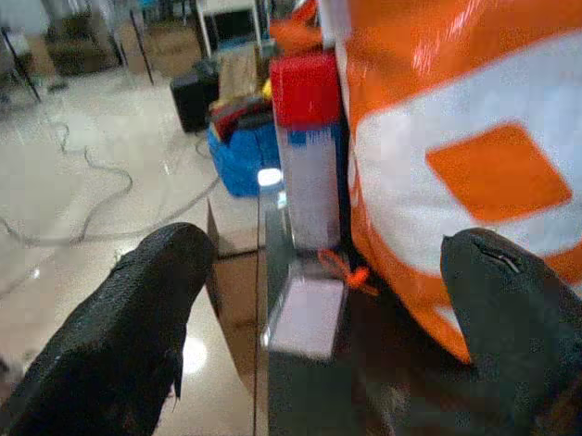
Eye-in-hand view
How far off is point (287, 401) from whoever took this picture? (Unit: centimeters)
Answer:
29.6
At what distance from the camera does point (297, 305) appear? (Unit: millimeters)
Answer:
366
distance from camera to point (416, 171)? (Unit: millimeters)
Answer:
235
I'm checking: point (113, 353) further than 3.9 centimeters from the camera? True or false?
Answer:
true
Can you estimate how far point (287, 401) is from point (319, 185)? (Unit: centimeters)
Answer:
19.6
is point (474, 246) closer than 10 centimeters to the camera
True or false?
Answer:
true
